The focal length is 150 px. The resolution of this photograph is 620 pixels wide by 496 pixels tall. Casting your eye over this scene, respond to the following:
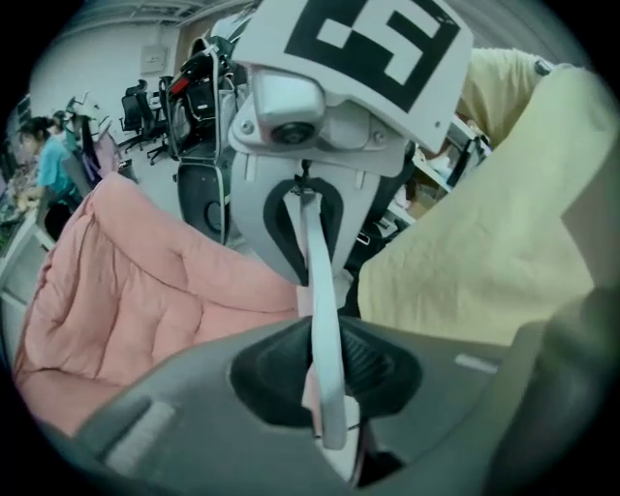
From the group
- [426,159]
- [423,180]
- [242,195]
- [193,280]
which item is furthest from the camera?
[423,180]

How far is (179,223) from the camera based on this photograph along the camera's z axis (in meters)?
0.34

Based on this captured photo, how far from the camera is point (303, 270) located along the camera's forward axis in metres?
0.13

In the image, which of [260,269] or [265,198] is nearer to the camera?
[265,198]

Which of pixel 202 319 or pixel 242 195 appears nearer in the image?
pixel 242 195

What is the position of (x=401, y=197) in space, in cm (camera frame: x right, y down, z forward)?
(75.8, -43.1, 115.0)

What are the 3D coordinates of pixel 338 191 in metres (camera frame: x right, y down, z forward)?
(0.017, -0.041, 0.106)

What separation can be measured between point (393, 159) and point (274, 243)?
0.12 m

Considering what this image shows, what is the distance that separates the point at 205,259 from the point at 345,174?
455 mm

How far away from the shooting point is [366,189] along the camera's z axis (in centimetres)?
10.6

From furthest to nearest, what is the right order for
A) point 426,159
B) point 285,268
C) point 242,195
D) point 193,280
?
1. point 426,159
2. point 193,280
3. point 285,268
4. point 242,195

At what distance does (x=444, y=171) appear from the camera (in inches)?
32.79

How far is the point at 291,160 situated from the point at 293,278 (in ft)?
0.31

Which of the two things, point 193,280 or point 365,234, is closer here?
point 193,280

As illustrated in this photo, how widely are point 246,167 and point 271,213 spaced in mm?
40

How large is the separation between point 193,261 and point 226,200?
25.0 centimetres

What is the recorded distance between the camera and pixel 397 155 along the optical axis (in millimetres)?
96

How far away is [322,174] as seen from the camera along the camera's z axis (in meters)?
0.10

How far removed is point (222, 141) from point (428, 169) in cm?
126.5

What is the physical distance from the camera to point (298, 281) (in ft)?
0.42

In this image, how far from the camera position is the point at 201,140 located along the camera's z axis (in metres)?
0.45

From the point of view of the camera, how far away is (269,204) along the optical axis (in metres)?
0.10

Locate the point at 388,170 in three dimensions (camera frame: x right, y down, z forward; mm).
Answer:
(58, -59, 101)
